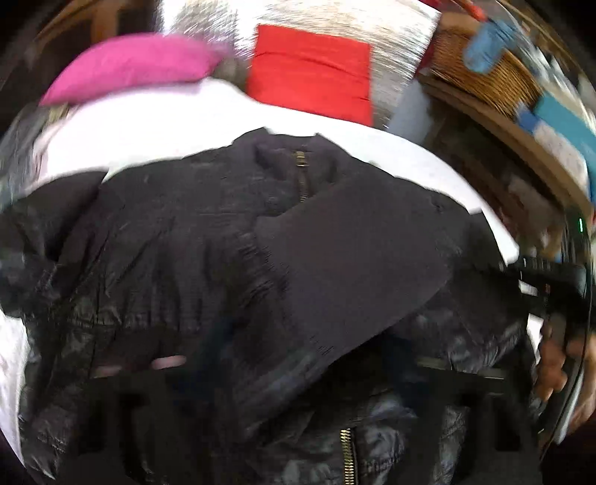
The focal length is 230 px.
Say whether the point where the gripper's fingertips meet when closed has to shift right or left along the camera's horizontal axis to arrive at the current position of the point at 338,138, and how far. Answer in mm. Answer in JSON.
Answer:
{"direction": "right", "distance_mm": 83}

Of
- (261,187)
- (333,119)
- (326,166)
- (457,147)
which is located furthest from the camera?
(457,147)

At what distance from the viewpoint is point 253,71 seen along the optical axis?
510 mm

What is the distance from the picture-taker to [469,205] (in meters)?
0.389

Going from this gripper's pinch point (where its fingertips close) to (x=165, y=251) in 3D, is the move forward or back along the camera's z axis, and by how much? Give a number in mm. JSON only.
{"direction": "forward", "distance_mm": 35}

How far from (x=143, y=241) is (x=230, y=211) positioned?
0.085 metres

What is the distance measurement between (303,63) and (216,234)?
2.215 ft

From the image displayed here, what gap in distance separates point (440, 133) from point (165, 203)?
1173mm

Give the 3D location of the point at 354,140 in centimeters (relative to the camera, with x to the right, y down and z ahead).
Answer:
(11.9, -23.9, 41.7)

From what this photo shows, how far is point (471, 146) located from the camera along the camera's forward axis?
0.729 metres

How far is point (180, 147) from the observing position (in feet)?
0.996

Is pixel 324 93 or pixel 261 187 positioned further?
pixel 324 93

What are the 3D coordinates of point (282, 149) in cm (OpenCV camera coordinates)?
(-1.8, -14.3, 28.2)

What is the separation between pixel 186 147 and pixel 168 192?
0.513 ft

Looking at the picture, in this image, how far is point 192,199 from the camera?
20.3cm

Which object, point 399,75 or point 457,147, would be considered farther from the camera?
point 457,147

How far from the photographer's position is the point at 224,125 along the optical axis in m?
0.360

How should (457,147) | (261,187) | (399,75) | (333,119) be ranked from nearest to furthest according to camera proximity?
(261,187) → (333,119) → (399,75) → (457,147)

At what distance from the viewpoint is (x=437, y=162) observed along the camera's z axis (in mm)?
525

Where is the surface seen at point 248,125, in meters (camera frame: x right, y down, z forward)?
(-0.093, -0.252, 0.380)

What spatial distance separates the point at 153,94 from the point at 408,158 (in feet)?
1.838

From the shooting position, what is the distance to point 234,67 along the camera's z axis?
1.953 feet

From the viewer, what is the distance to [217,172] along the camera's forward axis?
0.776 feet

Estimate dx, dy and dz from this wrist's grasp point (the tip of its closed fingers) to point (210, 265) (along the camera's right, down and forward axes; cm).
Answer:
(-6.5, -2.8, 3.5)

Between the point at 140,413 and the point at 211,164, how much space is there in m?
0.265

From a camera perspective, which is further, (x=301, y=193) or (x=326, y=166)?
(x=326, y=166)

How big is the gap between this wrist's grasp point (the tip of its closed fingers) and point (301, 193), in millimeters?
146
